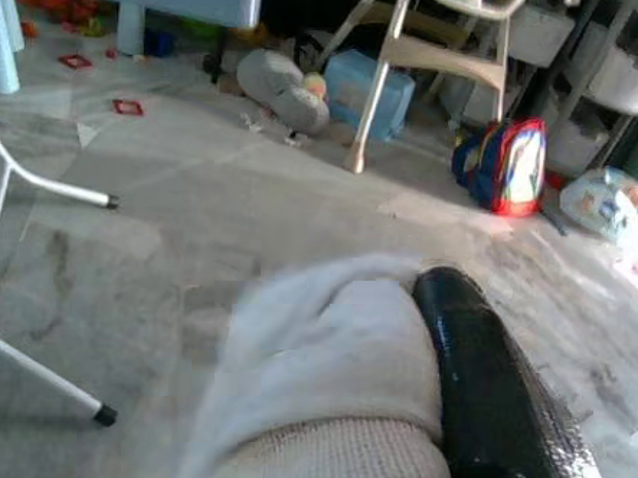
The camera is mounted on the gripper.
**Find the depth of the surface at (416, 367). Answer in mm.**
~65 mm

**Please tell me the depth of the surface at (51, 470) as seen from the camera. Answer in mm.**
~832 mm

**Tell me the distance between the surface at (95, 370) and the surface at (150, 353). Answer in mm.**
~94 mm

